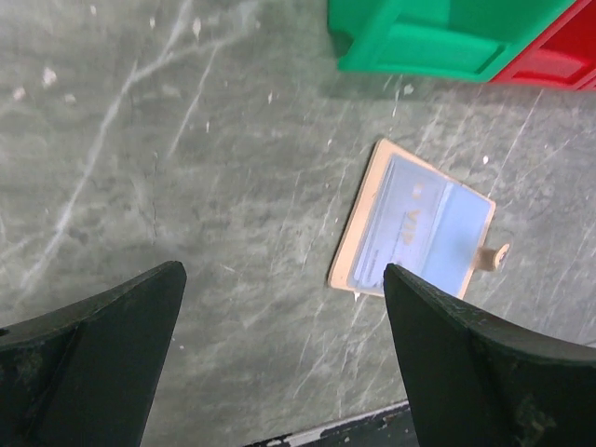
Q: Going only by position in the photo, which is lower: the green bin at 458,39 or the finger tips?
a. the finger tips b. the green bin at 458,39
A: a. the finger tips
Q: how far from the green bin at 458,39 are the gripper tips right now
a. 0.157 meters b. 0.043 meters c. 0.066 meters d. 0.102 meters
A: a. 0.157 meters
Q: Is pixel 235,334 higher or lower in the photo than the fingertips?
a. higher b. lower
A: b. lower
